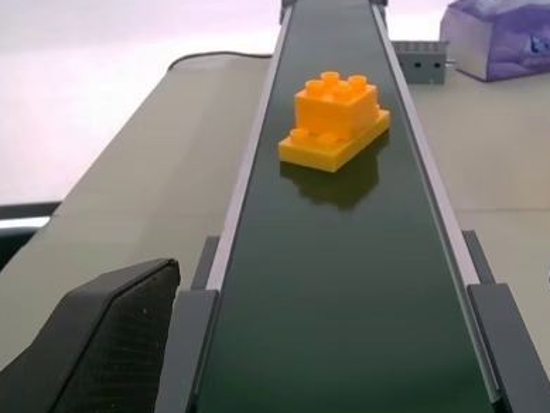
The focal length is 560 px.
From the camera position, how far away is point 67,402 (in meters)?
0.06

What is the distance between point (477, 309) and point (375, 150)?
0.12 m

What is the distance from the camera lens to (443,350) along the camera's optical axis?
0.15 metres

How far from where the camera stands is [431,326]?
0.531 feet

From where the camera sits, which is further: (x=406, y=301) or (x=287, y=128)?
(x=287, y=128)

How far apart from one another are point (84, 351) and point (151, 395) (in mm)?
24

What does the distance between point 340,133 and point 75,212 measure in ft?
0.72

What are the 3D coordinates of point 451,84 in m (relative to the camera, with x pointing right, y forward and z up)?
(0.180, 0.563, 0.125)

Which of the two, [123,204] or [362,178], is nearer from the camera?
[362,178]

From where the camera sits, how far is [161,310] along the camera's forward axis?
0.10 m

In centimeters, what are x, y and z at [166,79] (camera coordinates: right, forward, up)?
(-12.1, 64.2, 14.1)

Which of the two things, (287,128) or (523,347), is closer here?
(523,347)

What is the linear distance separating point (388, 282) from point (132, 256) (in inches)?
8.01

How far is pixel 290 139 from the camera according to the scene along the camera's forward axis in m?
0.27

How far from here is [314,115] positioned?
266 millimetres

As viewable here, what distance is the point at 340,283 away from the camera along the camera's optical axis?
0.18 meters

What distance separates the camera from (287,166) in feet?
0.86

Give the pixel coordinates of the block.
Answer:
[335, 122]
